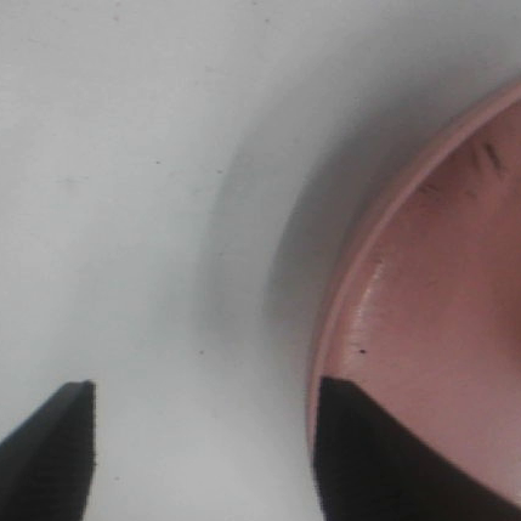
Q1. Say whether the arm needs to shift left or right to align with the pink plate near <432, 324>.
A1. From what I can see, right.

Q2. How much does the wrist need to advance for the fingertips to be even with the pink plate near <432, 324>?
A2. 6.5 cm or so.

